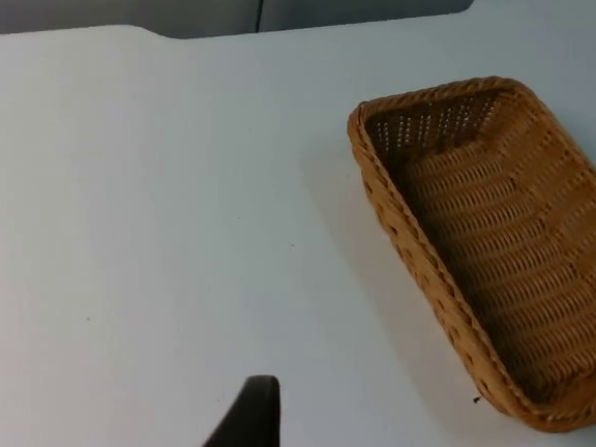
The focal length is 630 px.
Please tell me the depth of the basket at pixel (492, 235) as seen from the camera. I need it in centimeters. ~55.4 cm
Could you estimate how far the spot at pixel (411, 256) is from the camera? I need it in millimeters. ~501 mm
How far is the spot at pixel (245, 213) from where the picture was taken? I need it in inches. ~21.1 in
